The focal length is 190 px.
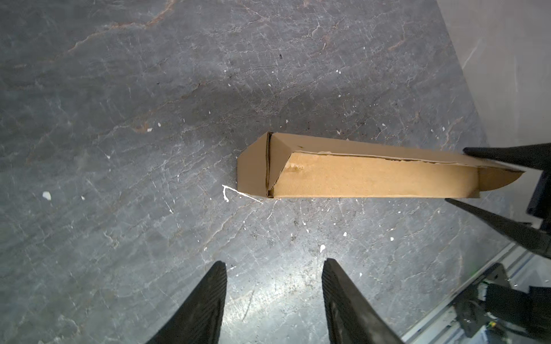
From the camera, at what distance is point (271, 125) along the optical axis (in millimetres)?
339

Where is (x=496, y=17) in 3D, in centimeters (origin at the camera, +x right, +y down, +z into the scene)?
(61.5, -37.6, 53.3)

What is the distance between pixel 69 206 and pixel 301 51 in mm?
427

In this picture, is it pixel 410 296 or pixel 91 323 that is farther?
pixel 410 296

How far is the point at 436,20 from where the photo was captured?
22.96 inches

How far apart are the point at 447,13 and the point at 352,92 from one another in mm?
517

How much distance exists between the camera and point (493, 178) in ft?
0.735

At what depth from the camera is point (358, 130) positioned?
403 millimetres

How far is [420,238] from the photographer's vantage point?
1.347ft

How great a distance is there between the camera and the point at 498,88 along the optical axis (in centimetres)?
55.7

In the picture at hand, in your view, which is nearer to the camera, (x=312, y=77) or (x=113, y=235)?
(x=113, y=235)

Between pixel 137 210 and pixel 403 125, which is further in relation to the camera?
pixel 403 125

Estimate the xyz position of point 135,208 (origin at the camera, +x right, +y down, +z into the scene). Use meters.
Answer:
(-0.183, 0.056, 0.254)

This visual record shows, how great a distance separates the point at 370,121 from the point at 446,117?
0.269m

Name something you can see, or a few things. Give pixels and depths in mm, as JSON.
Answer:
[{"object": "box", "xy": [372, 175], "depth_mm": 190}]

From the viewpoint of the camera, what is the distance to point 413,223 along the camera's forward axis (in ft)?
1.348

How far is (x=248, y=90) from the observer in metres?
0.335

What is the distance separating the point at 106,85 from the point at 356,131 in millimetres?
425
